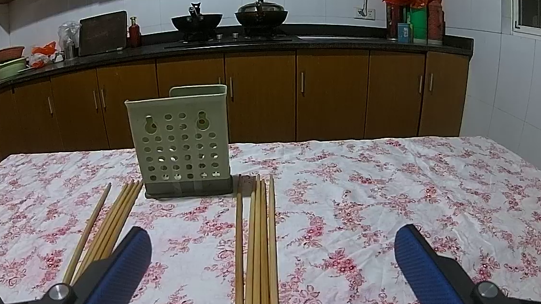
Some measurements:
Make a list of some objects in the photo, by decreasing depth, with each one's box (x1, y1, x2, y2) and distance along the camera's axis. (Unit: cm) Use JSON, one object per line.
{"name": "red sauce bottle", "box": [128, 17, 141, 48], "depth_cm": 185.0}
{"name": "gas stove", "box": [166, 29, 300, 47], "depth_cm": 172.0}
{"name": "black wok", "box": [172, 3, 222, 36], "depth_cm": 156.3}
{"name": "wooden chopstick", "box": [100, 181, 142, 259], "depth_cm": 34.0}

